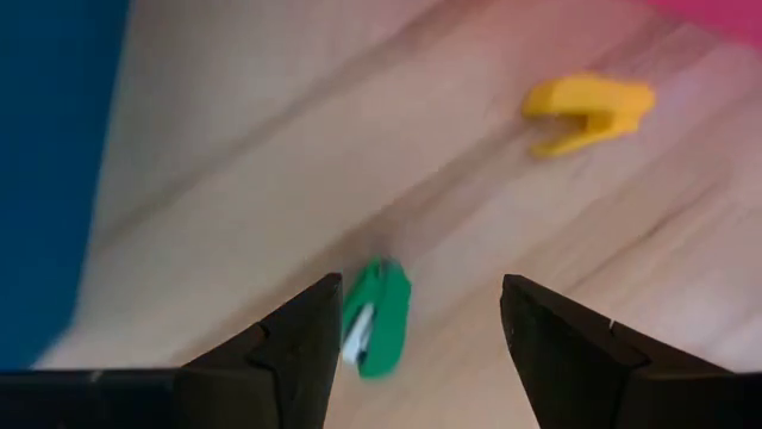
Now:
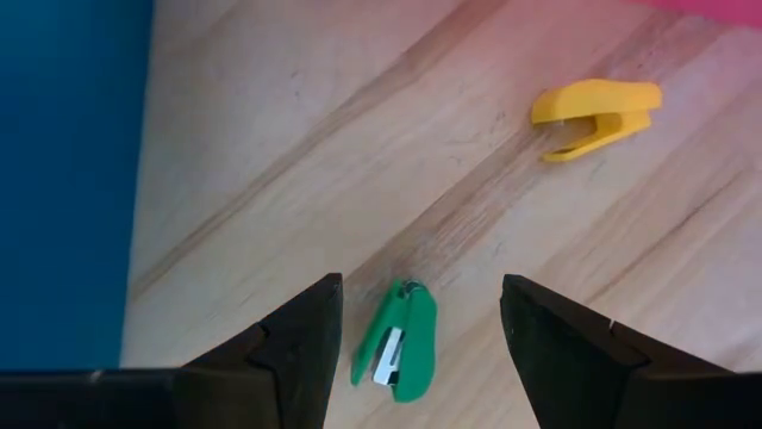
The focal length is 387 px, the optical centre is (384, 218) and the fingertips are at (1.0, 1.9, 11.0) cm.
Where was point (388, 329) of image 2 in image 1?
[360, 306]
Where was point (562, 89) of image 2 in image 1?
[559, 82]
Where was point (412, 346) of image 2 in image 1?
[383, 325]
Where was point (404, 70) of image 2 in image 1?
[400, 46]
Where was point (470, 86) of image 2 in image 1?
[465, 70]
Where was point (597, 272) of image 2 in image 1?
[574, 265]
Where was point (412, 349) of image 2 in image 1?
[383, 329]
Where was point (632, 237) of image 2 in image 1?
[610, 235]
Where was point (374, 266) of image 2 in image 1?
[352, 243]
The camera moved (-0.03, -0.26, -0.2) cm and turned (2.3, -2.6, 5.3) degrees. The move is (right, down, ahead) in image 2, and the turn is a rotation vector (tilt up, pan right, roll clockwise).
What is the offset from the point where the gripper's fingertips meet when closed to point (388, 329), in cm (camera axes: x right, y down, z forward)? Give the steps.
In image 1: (360, 306)
Lens distortion: small
Corrected for the turn = (360, 306) rotated by (-2.3, 2.6, -5.3) degrees = (386, 323)
Parallax in y = 323 − 329 = -6 px, too small to triangulate
Depth by eye ≈ 13.3 cm
Right of the camera = (x − centre x) × depth ÷ focal length = (388 − 384) × 13.3 ÷ 387 = 0.1 cm
Down from the camera = (y − centre y) × depth ÷ focal length = (329 − 218) × 13.3 ÷ 387 = 3.8 cm
From the fingertips = (right, down, depth) − fingertips = (0.1, 3.8, 13.3) − (1.0, 1.9, 11.0) = (-0.9, 1.9, 2.3) cm
Would closing now pinch that exact spot? no
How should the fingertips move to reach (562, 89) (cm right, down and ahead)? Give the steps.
In image 1: (559, 82)
Lens distortion: small
Corrected for the turn = (559, 82) rotated by (-2.3, 2.6, -5.3) degrees = (565, 80)
Parallax in y = 80 − 89 = -9 px, too small to triangulate
Depth by eye ≈ 12.8 cm
Right of the camera = (x − centre x) × depth ÷ focal length = (562 − 384) × 12.8 ÷ 387 = 5.9 cm
Down from the camera = (y − centre y) × depth ÷ focal length = (89 − 218) × 12.8 ÷ 387 = -4.3 cm
From the fingertips = (right, down, depth) − fingertips = (5.9, -4.3, 12.8) − (1.0, 1.9, 11.0) = (4.9, -6.2, 1.8) cm
Would closing now pinch that exact spot? no
